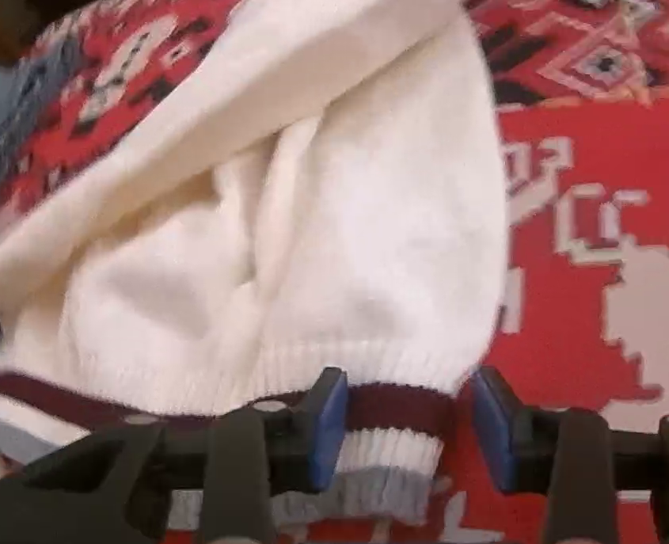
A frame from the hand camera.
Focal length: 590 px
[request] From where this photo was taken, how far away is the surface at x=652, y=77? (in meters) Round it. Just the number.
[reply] 0.21
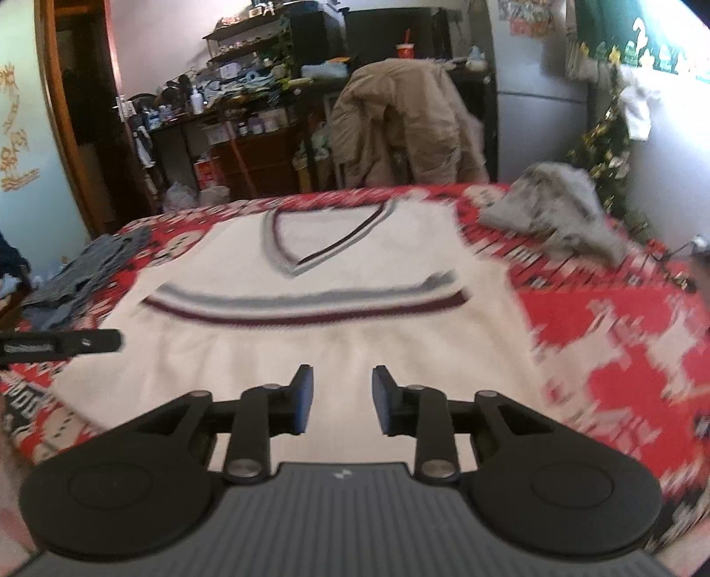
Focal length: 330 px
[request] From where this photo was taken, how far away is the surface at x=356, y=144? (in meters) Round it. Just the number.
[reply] 1.14
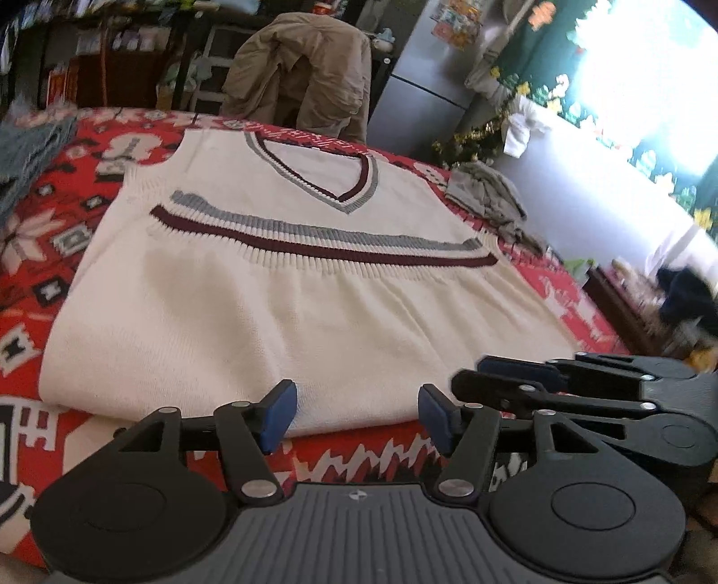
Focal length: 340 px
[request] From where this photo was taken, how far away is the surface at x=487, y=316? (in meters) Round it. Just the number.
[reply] 0.29
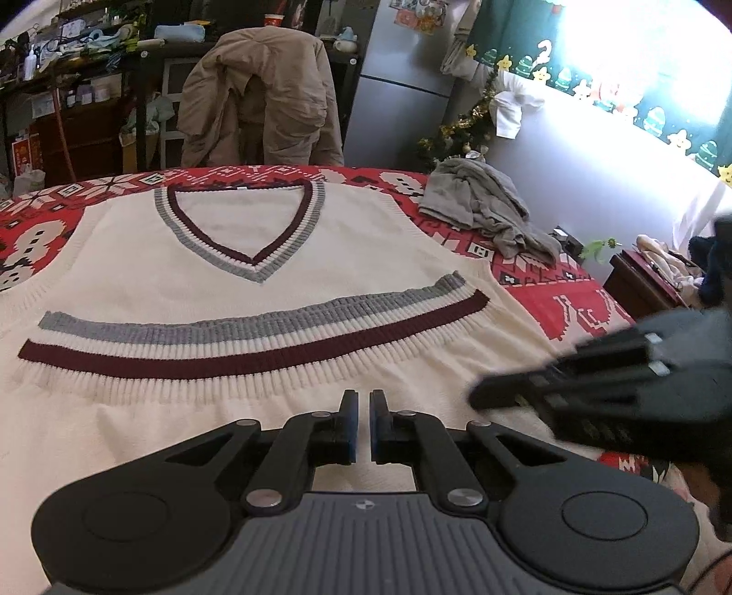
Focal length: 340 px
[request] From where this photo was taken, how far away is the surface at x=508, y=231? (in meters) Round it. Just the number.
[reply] 0.38
